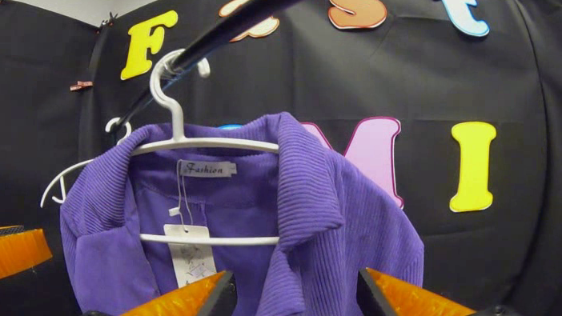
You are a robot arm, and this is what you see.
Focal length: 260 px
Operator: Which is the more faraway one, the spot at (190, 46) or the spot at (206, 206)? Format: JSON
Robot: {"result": "spot at (206, 206)"}
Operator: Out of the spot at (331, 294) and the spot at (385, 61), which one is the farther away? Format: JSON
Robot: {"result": "spot at (385, 61)"}
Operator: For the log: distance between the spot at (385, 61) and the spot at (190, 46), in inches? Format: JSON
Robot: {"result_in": 24.8}
